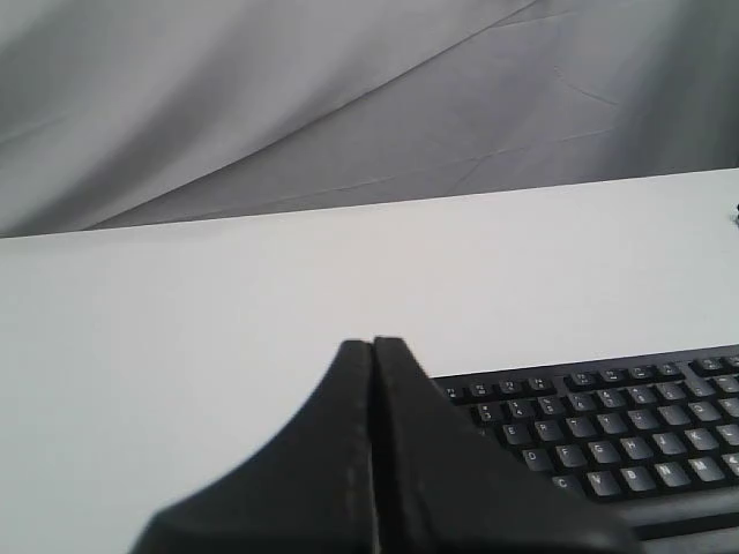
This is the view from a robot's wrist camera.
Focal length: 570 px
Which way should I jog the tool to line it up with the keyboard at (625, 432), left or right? Right
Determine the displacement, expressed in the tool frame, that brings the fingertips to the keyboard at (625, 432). Right by 14.6 centimetres / down by 14.0 centimetres / forward by 17.0 centimetres
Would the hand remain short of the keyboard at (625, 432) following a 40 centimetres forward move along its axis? No
